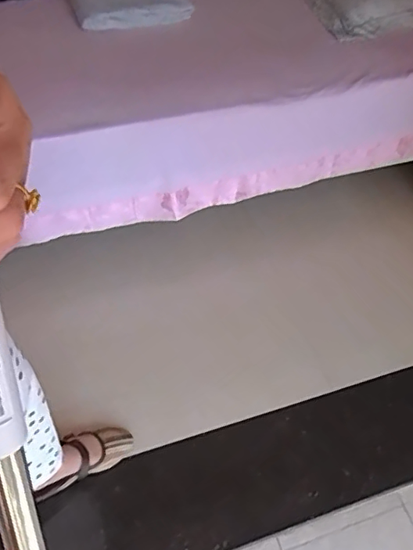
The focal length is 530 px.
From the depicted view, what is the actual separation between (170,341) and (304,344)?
14.22 inches

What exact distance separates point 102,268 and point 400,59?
0.975m

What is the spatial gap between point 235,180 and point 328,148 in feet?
0.906

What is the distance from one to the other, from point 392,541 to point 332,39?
4.109ft

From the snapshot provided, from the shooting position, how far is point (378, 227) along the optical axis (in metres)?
1.720

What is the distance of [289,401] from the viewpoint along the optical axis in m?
1.332

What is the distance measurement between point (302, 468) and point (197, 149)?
0.820 meters

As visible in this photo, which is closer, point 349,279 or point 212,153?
point 212,153

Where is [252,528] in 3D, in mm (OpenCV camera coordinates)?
(99, 543, 1170)

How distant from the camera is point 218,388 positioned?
1.345 metres

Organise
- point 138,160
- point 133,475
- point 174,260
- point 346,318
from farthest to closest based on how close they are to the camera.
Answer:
point 346,318 > point 174,260 > point 138,160 > point 133,475

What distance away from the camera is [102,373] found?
1300 millimetres

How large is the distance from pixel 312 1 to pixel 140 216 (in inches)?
33.56

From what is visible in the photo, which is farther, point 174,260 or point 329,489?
point 174,260

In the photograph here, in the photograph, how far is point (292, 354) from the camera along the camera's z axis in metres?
1.416

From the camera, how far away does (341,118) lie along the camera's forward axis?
55.60 inches

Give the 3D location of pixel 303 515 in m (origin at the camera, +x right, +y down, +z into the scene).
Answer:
(0.215, 0.527, 1.192)

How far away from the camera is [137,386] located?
131.0 centimetres

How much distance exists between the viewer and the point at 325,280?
1.746 meters

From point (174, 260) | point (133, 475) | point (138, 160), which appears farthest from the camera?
point (174, 260)

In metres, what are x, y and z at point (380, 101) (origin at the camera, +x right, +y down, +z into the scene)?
(0.471, -0.470, 1.411)

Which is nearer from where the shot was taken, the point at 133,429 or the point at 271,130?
the point at 133,429

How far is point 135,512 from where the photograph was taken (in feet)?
3.742
